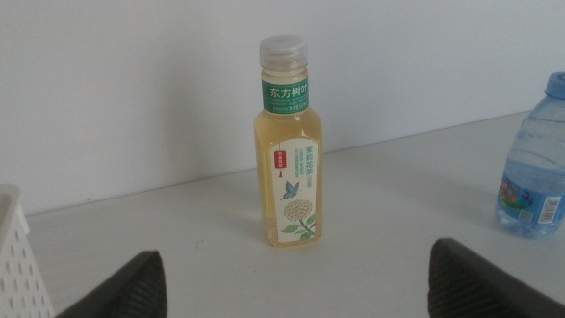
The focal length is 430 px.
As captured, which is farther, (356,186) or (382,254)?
(356,186)

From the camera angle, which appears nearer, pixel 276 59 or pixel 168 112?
pixel 276 59

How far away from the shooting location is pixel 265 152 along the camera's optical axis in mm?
379

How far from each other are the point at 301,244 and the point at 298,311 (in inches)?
3.19

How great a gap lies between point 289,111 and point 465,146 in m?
0.336

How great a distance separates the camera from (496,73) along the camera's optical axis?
24.09 inches

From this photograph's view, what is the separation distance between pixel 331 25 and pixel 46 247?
0.395 m

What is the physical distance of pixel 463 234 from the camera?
44.5cm

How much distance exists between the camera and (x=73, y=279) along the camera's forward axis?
0.424 metres

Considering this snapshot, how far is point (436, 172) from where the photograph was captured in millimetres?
546

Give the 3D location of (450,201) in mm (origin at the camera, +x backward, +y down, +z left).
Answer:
(-492, 49, -192)

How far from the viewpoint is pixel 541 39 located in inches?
23.75

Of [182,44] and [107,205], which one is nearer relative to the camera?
[182,44]

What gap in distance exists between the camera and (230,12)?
1.531ft

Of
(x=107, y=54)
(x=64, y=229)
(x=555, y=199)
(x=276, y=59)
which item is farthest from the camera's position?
(x=64, y=229)

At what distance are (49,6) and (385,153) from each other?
1.381 feet

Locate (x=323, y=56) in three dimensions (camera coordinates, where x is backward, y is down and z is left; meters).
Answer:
(-0.524, -0.123, -0.050)

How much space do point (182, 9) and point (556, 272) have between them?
1.445ft

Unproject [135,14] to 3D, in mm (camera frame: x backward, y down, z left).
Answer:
(-441, -143, 146)

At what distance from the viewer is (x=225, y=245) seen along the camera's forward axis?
45.2 centimetres

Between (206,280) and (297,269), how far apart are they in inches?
3.44

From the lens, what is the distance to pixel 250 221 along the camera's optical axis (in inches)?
19.06

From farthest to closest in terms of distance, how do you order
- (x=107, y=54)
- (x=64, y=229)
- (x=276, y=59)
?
(x=64, y=229)
(x=107, y=54)
(x=276, y=59)
